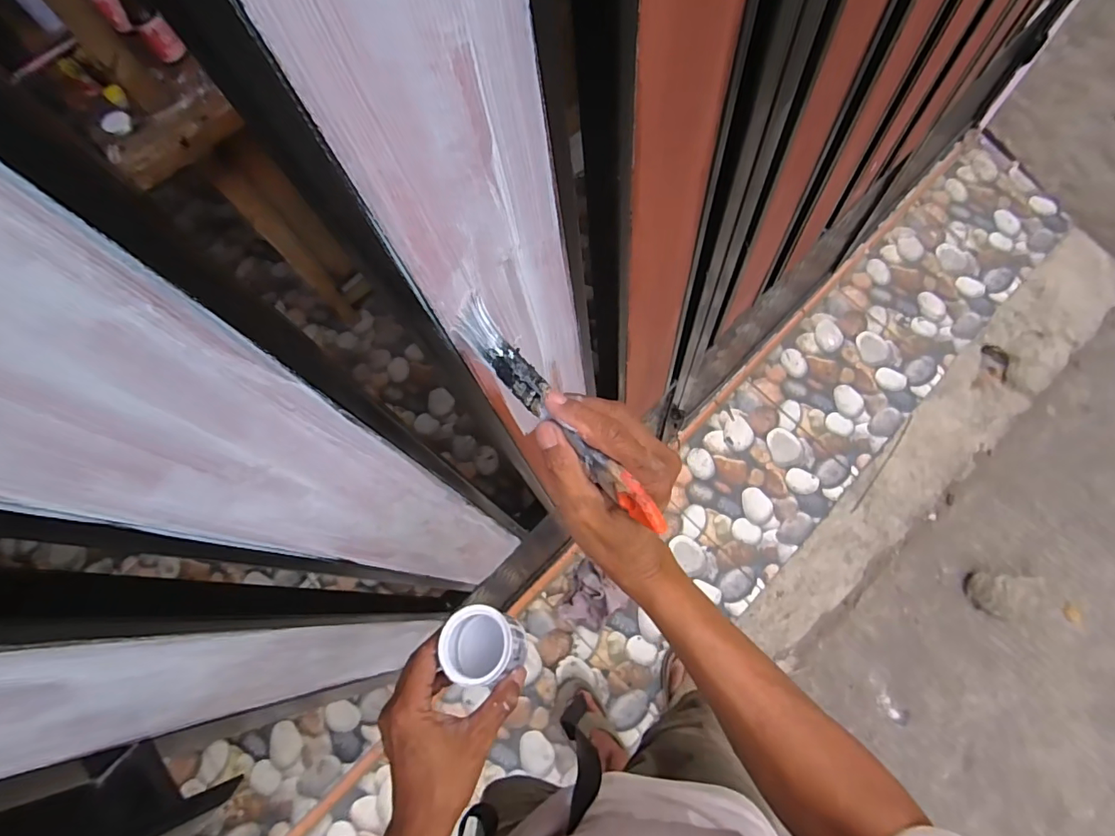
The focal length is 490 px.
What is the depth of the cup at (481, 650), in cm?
39.6
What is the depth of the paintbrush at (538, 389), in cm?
28.7
